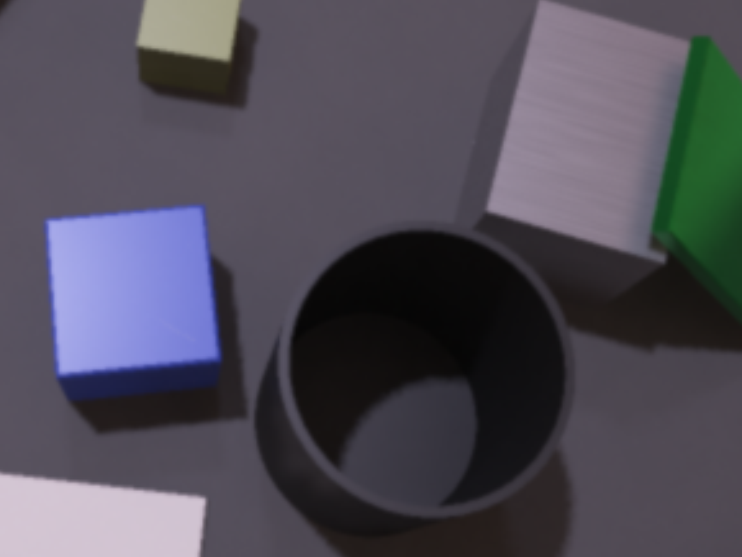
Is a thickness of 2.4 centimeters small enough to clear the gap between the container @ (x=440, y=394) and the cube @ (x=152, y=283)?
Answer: no
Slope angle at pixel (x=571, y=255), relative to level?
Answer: approx. 90°
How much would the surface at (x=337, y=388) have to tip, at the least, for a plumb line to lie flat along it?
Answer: approx. 90°
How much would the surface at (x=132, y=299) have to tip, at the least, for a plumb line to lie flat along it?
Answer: approx. 90°
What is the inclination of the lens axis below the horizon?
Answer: approx. 74°
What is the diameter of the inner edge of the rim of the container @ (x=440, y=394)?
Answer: approx. 5.9 centimeters
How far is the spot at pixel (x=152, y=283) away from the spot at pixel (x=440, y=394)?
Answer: approx. 8.9 centimeters
